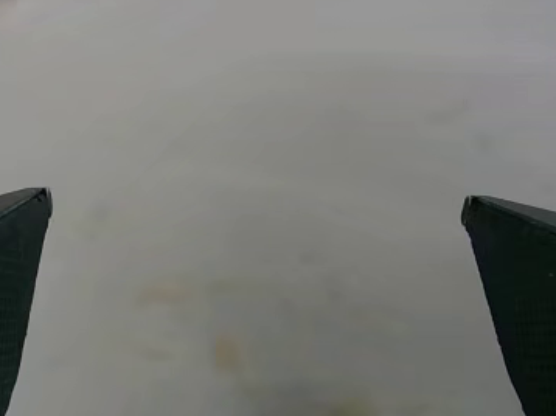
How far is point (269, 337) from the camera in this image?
0.394 ft

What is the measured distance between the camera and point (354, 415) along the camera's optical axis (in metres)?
0.108

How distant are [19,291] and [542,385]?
70 millimetres

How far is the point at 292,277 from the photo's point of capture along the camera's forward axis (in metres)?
0.129

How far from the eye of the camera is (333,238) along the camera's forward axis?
0.136 m

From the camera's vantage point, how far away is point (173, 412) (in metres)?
0.109

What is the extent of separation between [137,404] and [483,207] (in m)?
0.068

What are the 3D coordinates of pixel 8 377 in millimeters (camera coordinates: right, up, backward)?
(-35, -22, -77)

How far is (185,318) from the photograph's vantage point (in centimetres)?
12.3

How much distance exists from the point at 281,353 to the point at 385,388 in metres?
0.020

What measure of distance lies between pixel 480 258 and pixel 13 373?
71 millimetres

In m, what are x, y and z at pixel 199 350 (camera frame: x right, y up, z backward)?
(-0.015, -0.027, -0.118)

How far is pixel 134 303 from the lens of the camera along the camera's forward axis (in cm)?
12.4

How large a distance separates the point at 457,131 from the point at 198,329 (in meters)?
0.084

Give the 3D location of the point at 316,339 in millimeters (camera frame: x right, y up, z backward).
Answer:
(7, -25, -119)

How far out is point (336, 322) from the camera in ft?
0.399

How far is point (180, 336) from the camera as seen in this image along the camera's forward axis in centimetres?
12.0
